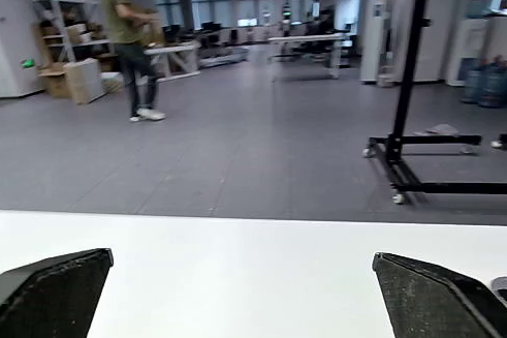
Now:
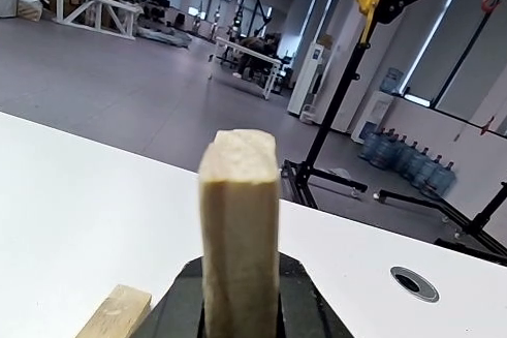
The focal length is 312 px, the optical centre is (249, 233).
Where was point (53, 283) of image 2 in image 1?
out of view
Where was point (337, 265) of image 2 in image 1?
hidden
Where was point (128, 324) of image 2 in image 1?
out of view
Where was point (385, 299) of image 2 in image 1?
hidden
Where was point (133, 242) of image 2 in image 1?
[196, 317]
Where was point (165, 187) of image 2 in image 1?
[222, 245]
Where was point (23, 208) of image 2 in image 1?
[111, 305]
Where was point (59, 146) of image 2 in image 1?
[135, 231]
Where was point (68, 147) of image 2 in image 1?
[142, 230]
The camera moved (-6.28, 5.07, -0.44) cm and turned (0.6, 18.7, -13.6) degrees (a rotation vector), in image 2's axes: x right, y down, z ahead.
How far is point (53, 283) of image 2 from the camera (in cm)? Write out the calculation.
Same point in image 1: out of view, so can't triangulate
Depth by eye: about 21.1 cm
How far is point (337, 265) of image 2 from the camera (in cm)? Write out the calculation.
Same point in image 1: hidden, so can't triangulate
Depth by eye: about 35.2 cm
